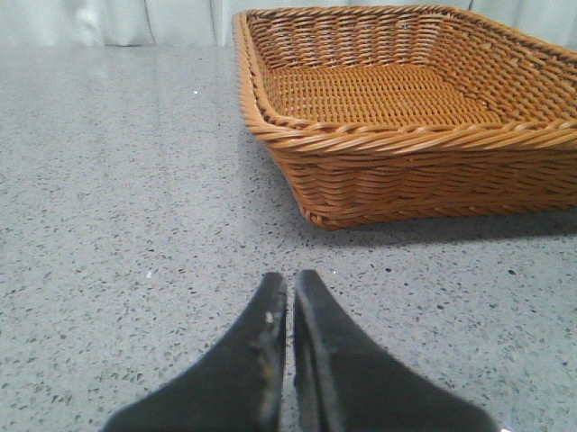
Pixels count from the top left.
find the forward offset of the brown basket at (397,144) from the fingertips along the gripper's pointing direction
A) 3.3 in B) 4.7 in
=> A
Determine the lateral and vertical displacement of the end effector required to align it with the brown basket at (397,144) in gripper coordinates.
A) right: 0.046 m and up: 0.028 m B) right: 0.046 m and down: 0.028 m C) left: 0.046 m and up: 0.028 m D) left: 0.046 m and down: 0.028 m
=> A
